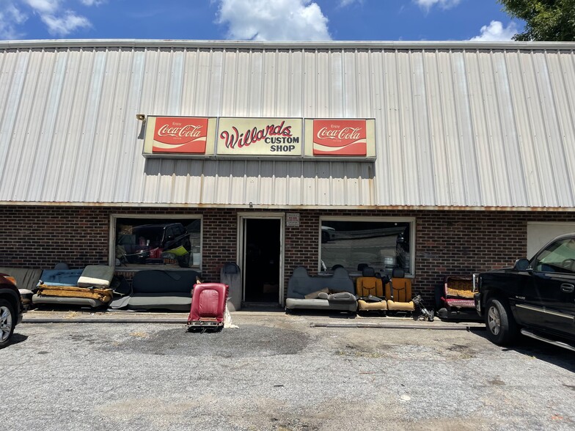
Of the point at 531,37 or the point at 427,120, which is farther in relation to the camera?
the point at 531,37

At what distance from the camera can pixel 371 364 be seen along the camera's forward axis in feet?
20.1

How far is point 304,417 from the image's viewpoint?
4.37 m

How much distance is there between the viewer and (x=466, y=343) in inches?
295

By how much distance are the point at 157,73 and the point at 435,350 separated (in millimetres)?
8833

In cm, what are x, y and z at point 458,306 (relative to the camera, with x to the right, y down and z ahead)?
(351, 187, 889)

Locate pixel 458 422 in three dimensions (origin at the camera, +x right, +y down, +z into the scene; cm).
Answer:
(170, 205, 430)

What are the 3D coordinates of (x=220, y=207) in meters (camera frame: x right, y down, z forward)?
(-1.48, -0.17, 9.59)

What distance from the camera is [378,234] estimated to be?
10359mm

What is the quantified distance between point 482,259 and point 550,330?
3.66 m

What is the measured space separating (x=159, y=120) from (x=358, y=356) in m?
6.94

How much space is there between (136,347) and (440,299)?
20.5 ft

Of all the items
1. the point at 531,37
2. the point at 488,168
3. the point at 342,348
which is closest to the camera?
the point at 342,348

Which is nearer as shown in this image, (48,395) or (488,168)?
(48,395)

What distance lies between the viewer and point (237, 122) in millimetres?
10141

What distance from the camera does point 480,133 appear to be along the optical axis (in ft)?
32.8

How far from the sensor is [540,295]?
6.59 meters

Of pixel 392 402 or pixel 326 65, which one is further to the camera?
pixel 326 65

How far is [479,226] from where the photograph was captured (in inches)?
394

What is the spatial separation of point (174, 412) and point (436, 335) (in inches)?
209

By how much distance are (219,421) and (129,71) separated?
925cm

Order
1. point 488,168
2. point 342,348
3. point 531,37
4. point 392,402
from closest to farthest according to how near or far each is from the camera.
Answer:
point 392,402 → point 342,348 → point 488,168 → point 531,37

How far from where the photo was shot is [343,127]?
32.9 feet
